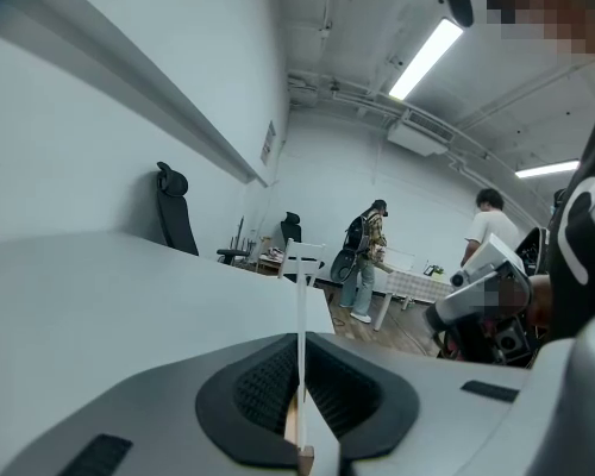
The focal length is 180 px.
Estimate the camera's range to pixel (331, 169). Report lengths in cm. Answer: 274.1 centimetres
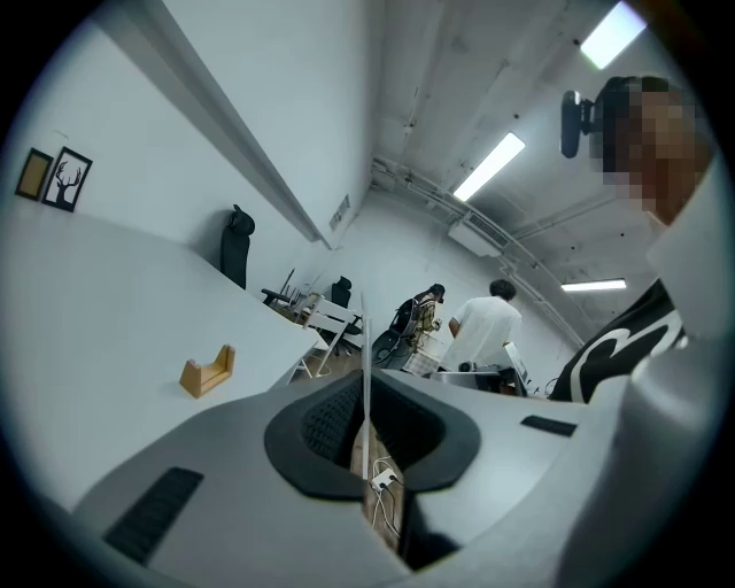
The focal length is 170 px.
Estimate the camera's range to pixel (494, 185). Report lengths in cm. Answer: 181.6 centimetres
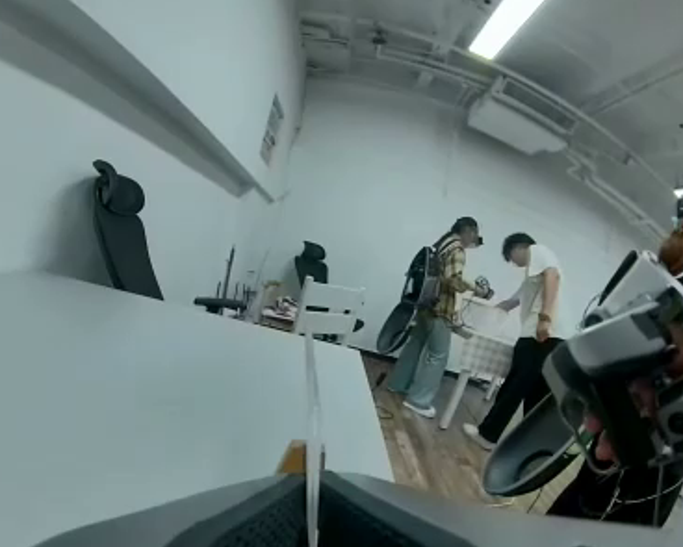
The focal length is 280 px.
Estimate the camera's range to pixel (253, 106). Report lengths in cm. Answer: 165.1 centimetres
